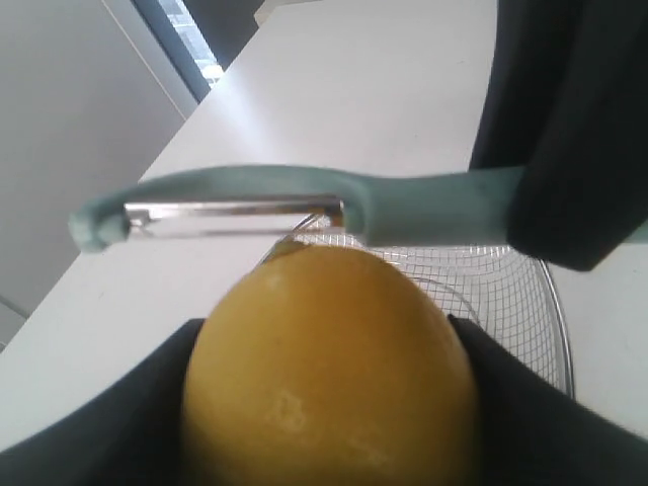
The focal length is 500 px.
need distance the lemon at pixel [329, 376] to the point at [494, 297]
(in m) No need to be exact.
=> Just about 0.26 m.
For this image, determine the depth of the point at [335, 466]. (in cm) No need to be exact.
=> I'd estimate 7 cm.
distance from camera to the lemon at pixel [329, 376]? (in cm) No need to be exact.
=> Close to 8 cm.
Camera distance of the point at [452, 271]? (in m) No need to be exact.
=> It's about 0.35 m away.
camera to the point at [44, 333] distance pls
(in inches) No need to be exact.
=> About 19 in.
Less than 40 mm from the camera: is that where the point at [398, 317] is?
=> no
